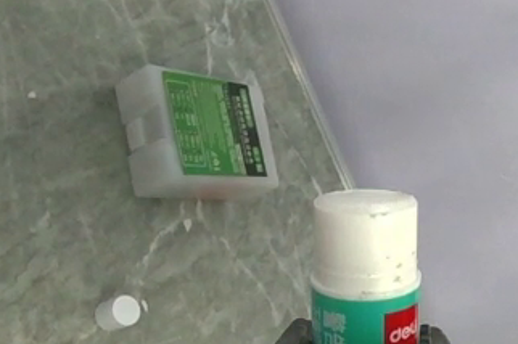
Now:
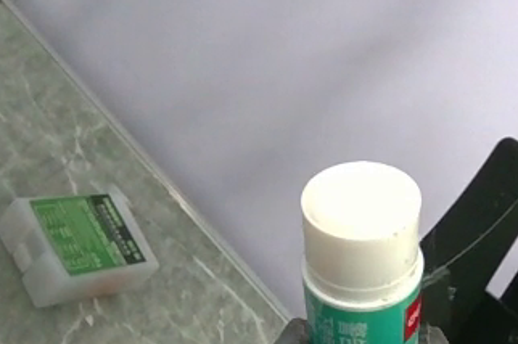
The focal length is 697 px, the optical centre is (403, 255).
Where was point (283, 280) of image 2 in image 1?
hidden
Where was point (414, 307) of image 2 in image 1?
moved
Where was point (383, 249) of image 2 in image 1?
moved
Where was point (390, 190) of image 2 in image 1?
moved
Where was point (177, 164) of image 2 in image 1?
[321, 65]
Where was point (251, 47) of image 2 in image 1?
out of view
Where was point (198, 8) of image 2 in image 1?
out of view
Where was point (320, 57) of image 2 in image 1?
out of view
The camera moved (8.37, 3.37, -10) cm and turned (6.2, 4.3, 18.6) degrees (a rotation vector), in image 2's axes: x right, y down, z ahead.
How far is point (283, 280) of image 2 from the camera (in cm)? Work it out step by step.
In image 1: hidden, so can't triangulate
Depth by eye: about 83.8 cm
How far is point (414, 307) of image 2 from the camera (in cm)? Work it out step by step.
In image 1: it moved, so can't triangulate
Depth by eye: about 11.2 cm
